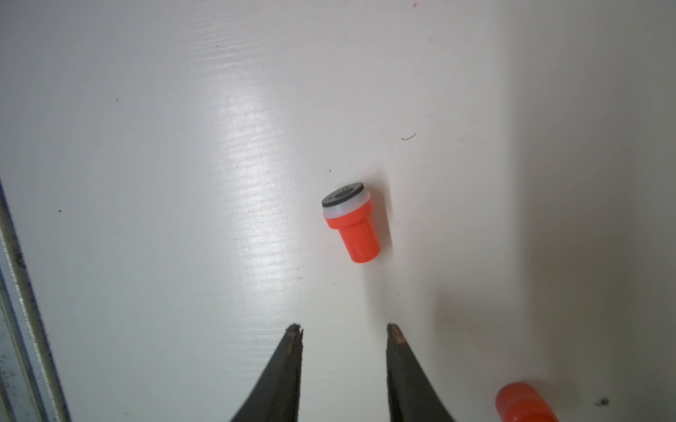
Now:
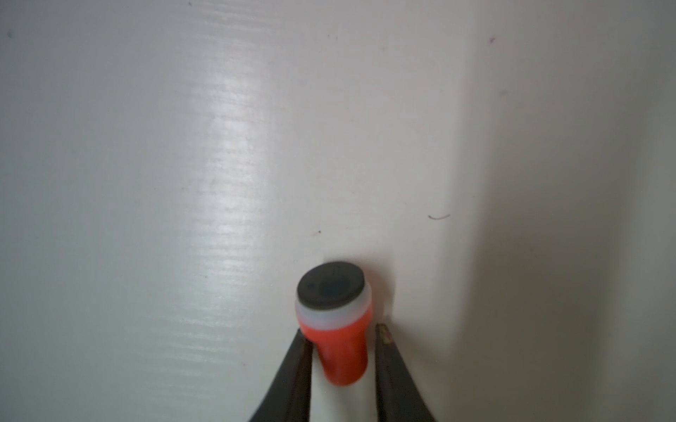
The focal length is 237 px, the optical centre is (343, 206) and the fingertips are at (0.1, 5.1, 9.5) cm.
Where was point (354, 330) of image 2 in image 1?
[361, 215]
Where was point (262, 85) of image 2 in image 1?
[271, 84]
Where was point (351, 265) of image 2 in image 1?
[355, 183]
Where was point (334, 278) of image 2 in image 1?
[344, 190]
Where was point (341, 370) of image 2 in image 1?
[362, 250]
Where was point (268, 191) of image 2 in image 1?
[291, 152]
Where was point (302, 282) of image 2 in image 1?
[324, 199]
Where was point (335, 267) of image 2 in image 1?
[344, 187]
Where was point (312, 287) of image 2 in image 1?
[331, 198]
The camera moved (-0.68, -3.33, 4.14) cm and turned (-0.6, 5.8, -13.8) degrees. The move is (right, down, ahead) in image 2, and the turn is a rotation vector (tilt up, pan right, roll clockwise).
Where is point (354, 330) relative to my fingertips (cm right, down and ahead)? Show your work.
Match in image 1: (361, 215)
Lens distortion: small
Without the rotation = (361, 215) rotated by (0.6, -5.8, 13.8) degrees = (335, 214)
Disparity in y = 214 - 330 = -116 px
Pixels from centre = 214 - 206 = 8 px
Depth = (focal length × move down - pixels from centre × move ahead) / disparity = (237 × (-3.33) - 8 × 4.14) / (-116) = (-789.21 - 33.12) / (-116) = -822.33 / (-116) = 7.1 cm
Right of the camera ≈ 0.3 cm
Down from the camera ≈ 3.5 cm
Offset = (right, down, depth) - fingertips = (0.3, 3.5, 7.1) - (0.1, 5.1, 9.5) = (0.2, -1.6, -2.4) cm
If I closed now, would that point be between the fingertips? no
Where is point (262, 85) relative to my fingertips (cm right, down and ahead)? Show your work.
Match in image 1: (271, 84)
Lens distortion: small, but non-square pixels can throw off triangulation
Depth by eye ≈ 8.6 cm
Right of the camera ≈ -2.9 cm
Down from the camera ≈ -4.1 cm
Offset = (right, down, depth) - fingertips = (-2.9, -4.1, 8.6) - (0.1, 5.1, 9.5) = (-3.0, -9.2, -0.9) cm
If I closed now, would that point be between the fingertips? no
